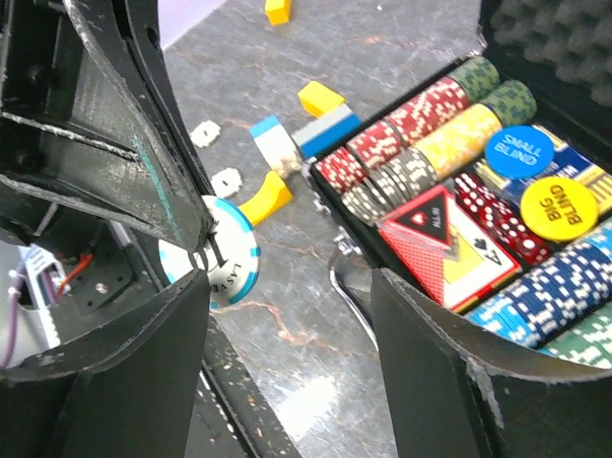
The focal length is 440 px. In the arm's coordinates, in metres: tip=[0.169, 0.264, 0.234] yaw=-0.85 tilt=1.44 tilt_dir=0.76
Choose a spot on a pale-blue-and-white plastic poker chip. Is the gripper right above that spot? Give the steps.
Pale-blue-and-white plastic poker chip: pixel (213, 270)
Going straight down, the gripper lands at: (387, 396)
Error right in the image ≈ -0.024 m
Error up in the image ≈ 0.003 m
Image right, in the arm's axes = (cos(yaw), sin(yaw)) = (cos(-0.85), sin(-0.85)) = (0.660, -0.751)
Image up, in the arm's axes = (-sin(yaw), cos(yaw)) = (0.751, 0.660)
Move = error right × image right + error up × image up = -0.024 × (0.660, -0.751) + 0.003 × (0.751, 0.660) = (-0.014, 0.020) m
Goal = tip + move = (0.169, 0.264) + (-0.014, 0.020) = (0.155, 0.284) m
Distance to move = √((-0.014)² + 0.020²) = 0.024 m
Lined up (within 0.02 m)? 0.024 ≥ 0.02, so no
